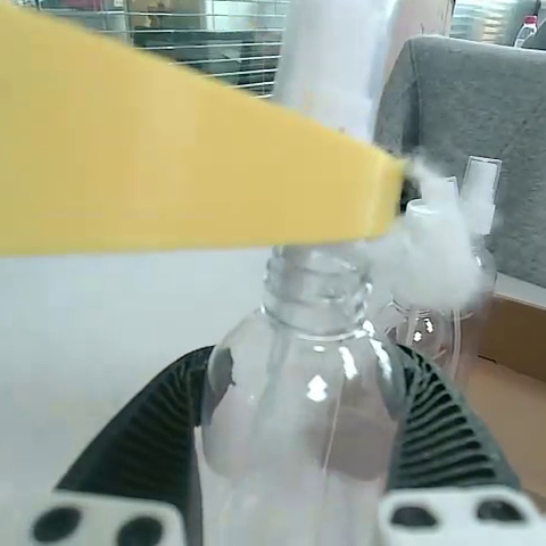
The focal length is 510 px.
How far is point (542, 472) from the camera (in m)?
0.293
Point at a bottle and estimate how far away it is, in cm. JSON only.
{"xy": [305, 393], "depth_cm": 10.3}
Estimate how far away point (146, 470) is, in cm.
8.6
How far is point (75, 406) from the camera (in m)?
0.300
